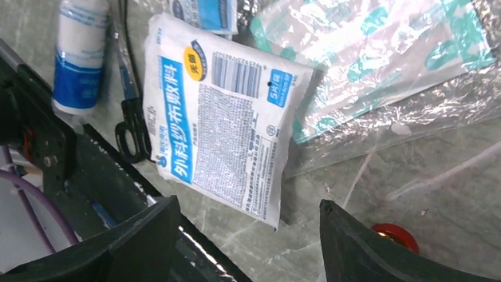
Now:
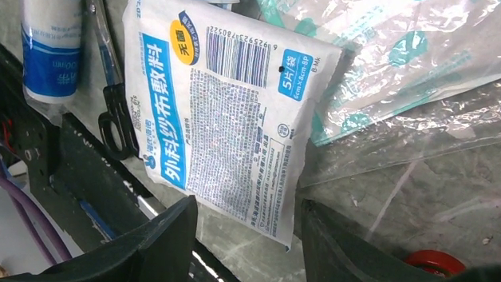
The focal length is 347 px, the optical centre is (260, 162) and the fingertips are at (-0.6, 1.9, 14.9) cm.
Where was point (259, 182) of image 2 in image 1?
[252, 173]
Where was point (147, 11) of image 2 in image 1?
[166, 39]
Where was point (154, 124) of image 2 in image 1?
[167, 129]
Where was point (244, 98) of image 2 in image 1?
[241, 106]
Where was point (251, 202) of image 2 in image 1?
[246, 191]
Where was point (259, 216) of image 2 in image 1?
[252, 202]
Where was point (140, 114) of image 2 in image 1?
[155, 121]
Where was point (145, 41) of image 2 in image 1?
[163, 63]
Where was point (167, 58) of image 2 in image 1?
[181, 76]
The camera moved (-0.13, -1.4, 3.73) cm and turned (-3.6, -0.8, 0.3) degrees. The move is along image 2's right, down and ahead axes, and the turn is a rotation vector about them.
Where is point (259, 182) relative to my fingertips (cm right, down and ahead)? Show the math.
Same point in image 1: (252, 173)
Lens distortion: small
Without the rotation = (252, 173) rotated by (3.6, 0.8, -0.3) degrees = (257, 151)
Disparity in y = 151 - 182 = -31 px
Pixels from centre = 151 - 162 = -11 px
Depth = (focal length × move down - pixels from centre × move ahead) / disparity = (347 × (-1.4) - (-11) × 3.73) / (-31) = (-485.8 - (-41.03)) / (-31) = -444.77 / (-31) = 14.3 cm
Right of the camera = (x - centre x) × depth / focal length = (259 - 260) × 14.3 / 347 = 0.0 cm
Down from the camera = (y - centre y) × depth / focal length = (182 - 162) × 14.3 / 347 = 0.8 cm
Offset = (right, down, depth) - fingertips = (0.0, 0.8, 14.3) - (-0.6, 1.9, 14.9) = (0.6, -1.1, -0.6) cm
Would the fingertips close on that exact spot? maybe
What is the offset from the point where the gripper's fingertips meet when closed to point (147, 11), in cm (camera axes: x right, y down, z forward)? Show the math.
Same point in image 1: (166, 39)
Lens distortion: small
Without the rotation = (166, 39) rotated by (3.6, 0.8, -0.3) degrees = (168, 15)
Disparity in x = 168 - 147 = 21 px
Pixels from centre = 168 - 260 = -92 px
Depth = (focal length × move right - pixels from centre × move ahead) / disparity = (347 × (-0.13) - (-92) × 3.73) / 21 = (-45.11 - (-343.16)) / 21 = 298.05 / 21 = 14.2 cm
Right of the camera = (x - centre x) × depth / focal length = (147 - 260) × 14.2 / 347 = -4.6 cm
Down from the camera = (y - centre y) × depth / focal length = (11 - 162) × 14.2 / 347 = -6.2 cm
Offset = (right, down, depth) - fingertips = (-4.6, -6.2, 14.2) - (-0.6, 1.9, 14.9) = (-4.0, -8.1, -0.7) cm
Would the fingertips close on that exact spot? no
